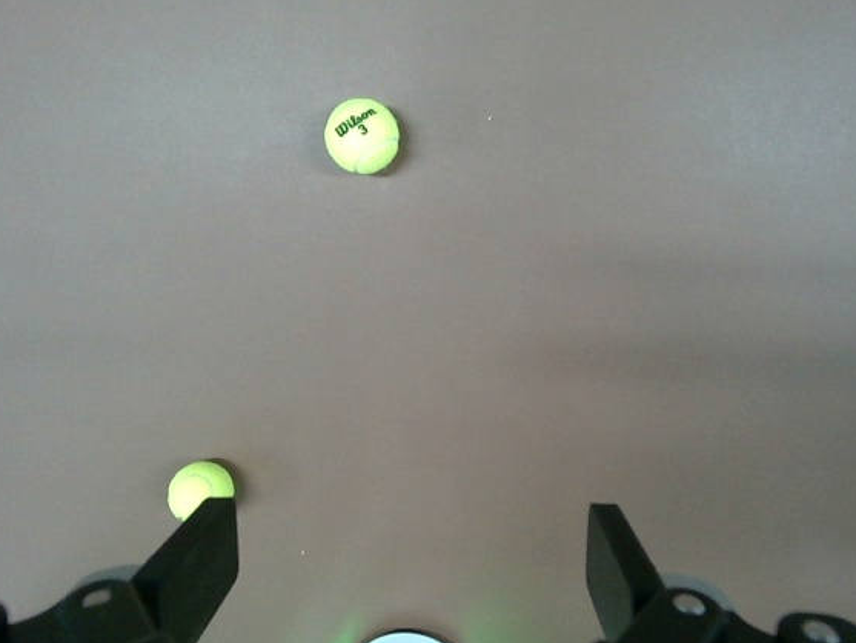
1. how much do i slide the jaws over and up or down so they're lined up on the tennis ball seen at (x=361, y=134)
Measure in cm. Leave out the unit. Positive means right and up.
[-7.0, 18.7]
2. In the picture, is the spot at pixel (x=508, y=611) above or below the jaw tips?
below
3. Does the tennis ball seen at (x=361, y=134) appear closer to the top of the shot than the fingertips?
yes
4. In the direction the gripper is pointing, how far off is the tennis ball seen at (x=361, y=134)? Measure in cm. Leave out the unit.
38.7
